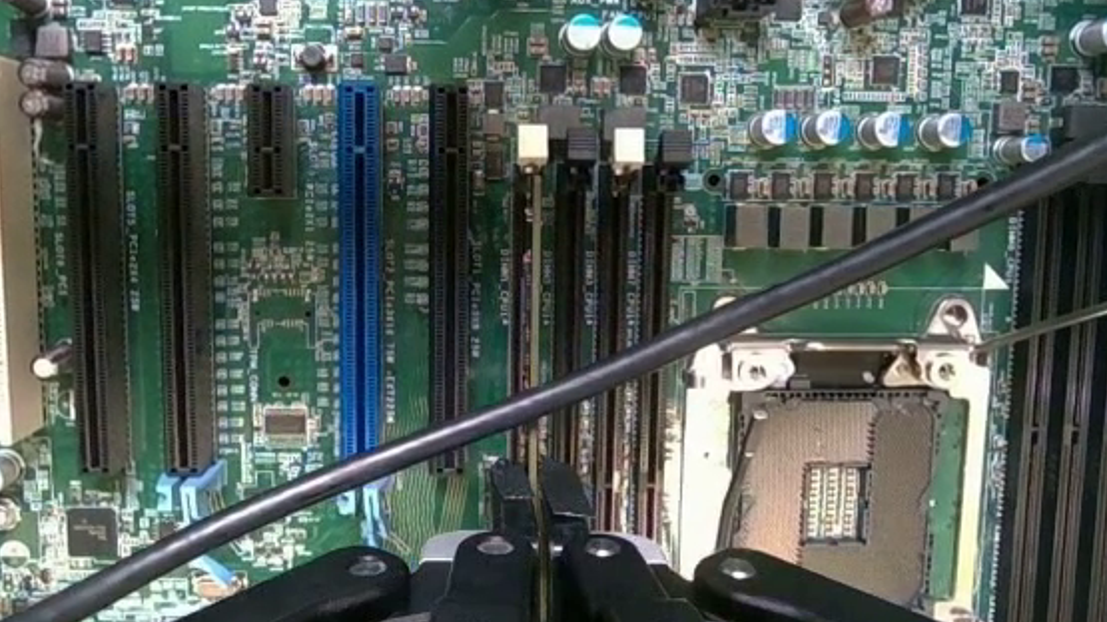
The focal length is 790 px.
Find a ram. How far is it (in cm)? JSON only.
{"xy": [527, 341], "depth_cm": 18.8}
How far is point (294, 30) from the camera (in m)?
0.181
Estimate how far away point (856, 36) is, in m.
0.185
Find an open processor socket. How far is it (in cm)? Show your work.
Pixel: (834, 489)
Endpoints: (669, 455), (986, 466)
Apparent size = sqrt((986 - 669)^2 + (466 - 455)^2) = 317 px
Actual size ≈ 8.0 cm
Depth = focal length * actual size / apparent size = 790 * 8.0 / 317 = 19.9 cm
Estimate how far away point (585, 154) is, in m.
0.167
